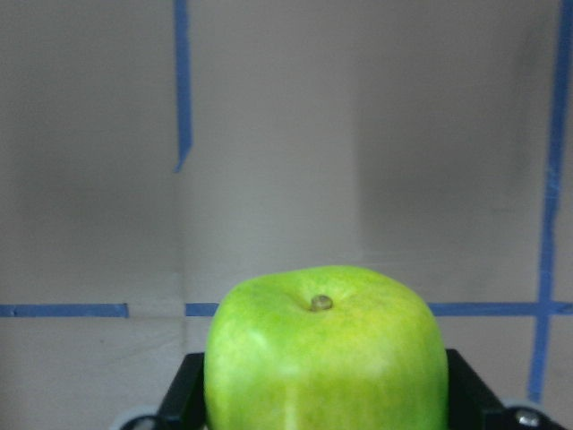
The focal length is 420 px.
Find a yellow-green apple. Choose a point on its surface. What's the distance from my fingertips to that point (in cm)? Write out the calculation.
Where the fingertips would meet: pixel (318, 365), depth ≈ 16.0 cm
Yellow-green apple: pixel (327, 350), depth ≈ 13.0 cm
Forward = object depth - fingertip depth = 13.0 - 16.0 = -3.0 cm
Right of the fingertips ≈ 0.0 cm
Down from the fingertips ≈ -1.5 cm
Distance = sqrt(forward^2 + right^2 + down^2) = sqrt((-3.0)^2 + 0.0^2 + (-1.5)^2) = 3.4 cm
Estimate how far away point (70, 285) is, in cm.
30.5
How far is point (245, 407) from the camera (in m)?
0.13
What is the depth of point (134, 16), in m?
0.27
